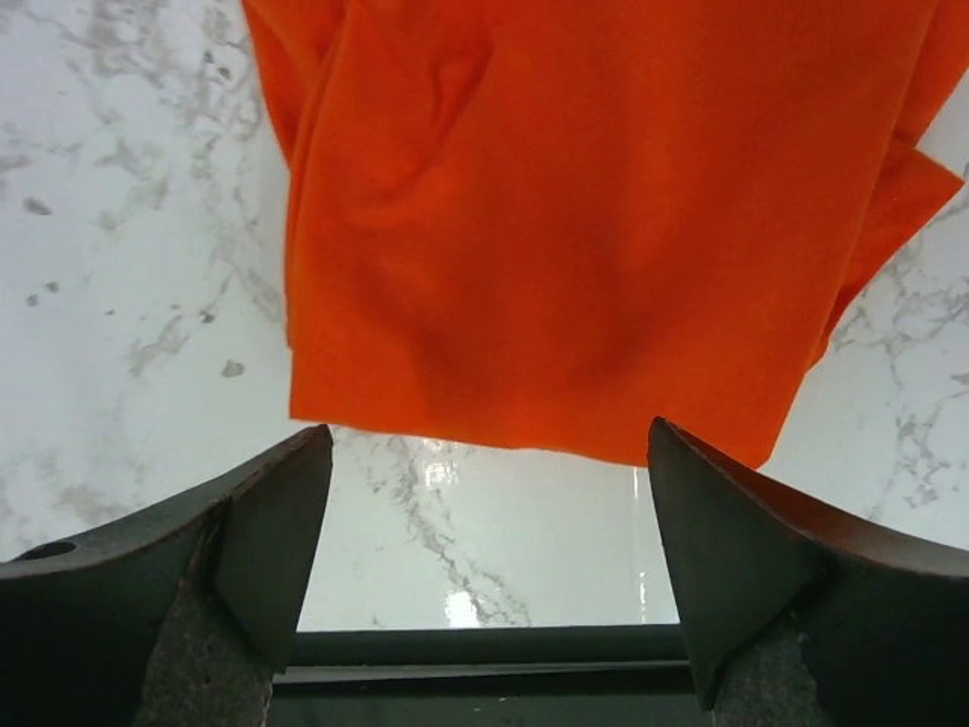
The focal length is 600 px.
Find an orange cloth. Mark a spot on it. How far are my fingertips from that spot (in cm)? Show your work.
Where the fingertips would meet: at (486, 440), depth ~ 14.9 cm
Orange cloth: at (580, 218), depth ~ 18.9 cm
Forward = object depth - fingertip depth = 18.9 - 14.9 = 4.0 cm
Right of the fingertips ~ 3.0 cm
Down from the fingertips ~ -6.5 cm
Total distance = sqrt(forward**2 + right**2 + down**2) = sqrt(4.0**2 + 3.0**2 + (-6.5)**2) = 8.2 cm
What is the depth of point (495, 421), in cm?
20.3
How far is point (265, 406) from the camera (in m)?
0.263
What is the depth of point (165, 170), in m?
0.237
